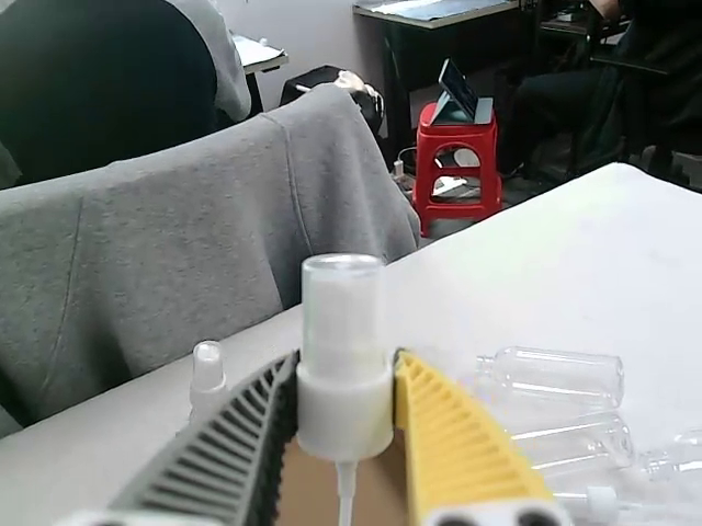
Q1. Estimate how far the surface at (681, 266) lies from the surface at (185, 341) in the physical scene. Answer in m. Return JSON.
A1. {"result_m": 0.497}

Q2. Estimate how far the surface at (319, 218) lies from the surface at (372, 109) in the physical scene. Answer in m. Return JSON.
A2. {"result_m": 1.339}

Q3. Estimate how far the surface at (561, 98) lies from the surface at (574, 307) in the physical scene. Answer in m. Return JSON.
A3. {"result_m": 1.195}

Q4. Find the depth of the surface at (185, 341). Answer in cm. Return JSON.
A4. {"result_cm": 50.8}

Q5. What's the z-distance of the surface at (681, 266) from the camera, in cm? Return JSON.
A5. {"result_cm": 48.4}

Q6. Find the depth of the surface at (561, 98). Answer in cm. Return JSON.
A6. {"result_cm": 145.4}

